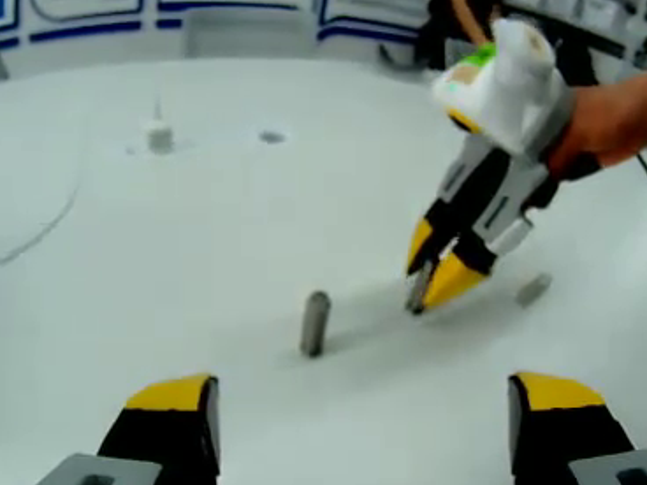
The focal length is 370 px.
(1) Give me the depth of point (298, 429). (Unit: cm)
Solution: about 21.3 cm
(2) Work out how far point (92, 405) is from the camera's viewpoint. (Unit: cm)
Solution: about 19.5 cm
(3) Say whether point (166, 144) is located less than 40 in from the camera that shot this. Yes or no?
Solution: yes
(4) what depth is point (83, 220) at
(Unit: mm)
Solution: about 329 mm
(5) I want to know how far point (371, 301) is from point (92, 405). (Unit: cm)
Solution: about 23.3 cm
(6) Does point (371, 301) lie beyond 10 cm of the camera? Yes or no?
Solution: yes
